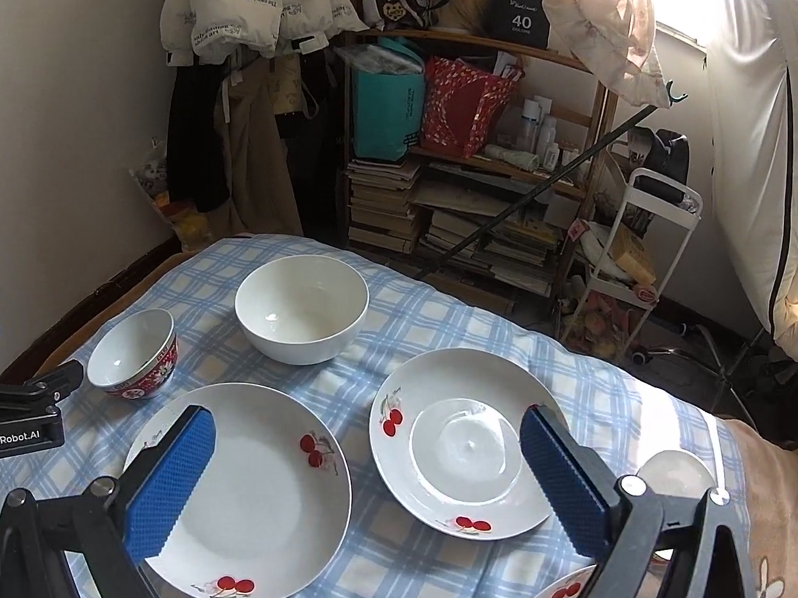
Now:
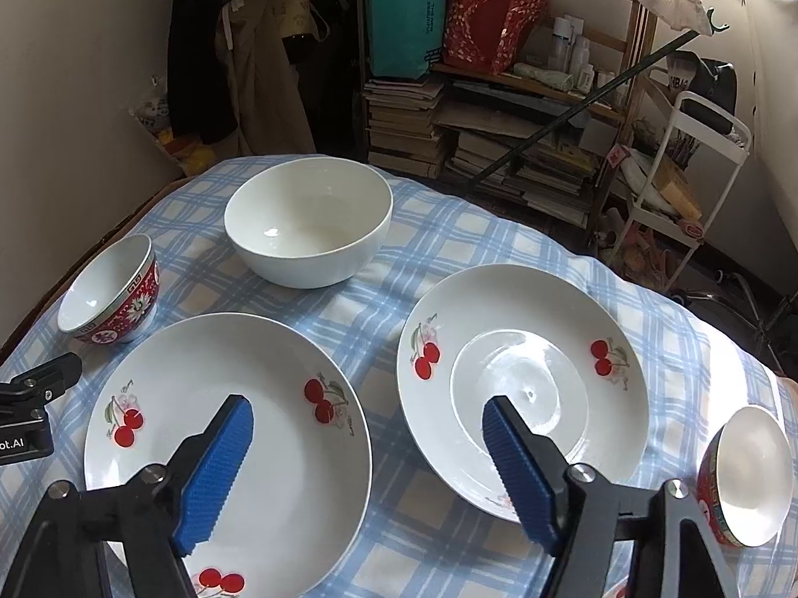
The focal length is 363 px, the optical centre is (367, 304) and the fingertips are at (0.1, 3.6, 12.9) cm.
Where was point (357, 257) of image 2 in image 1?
[340, 342]
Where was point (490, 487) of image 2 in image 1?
[440, 514]
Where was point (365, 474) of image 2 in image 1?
[346, 505]
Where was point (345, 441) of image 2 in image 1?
[331, 480]
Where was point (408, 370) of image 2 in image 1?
[378, 429]
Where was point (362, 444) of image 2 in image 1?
[344, 482]
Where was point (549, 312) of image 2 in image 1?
[492, 384]
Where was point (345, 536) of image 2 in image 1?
[330, 550]
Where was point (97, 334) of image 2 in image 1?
[128, 391]
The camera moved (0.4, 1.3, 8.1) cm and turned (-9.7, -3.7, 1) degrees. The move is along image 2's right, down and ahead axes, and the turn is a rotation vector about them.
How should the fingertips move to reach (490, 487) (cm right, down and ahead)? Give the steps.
In image 1: (440, 514)
Lens distortion: too large to triangulate
Depth by eye ≈ 18.2 cm
Right of the camera ≈ 7.1 cm
Down from the camera ≈ 10.6 cm
Offset = (right, down, depth) − fingertips = (7.1, 10.6, 18.2) − (0.1, 3.6, 12.9) = (7.0, 7.0, 5.3) cm
Would closing now pinch that exact spot? no
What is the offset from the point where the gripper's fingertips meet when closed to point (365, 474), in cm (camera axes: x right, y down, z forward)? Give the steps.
In image 1: (346, 505)
Lens distortion: too large to triangulate
Depth by eye ≈ 17.7 cm
Right of the camera ≈ -0.1 cm
Down from the camera ≈ 9.0 cm
Offset = (right, down, depth) − fingertips = (-0.1, 9.0, 17.7) − (0.1, 3.6, 12.9) = (-0.2, 5.4, 4.8) cm
Would closing now pinch that exact spot? no
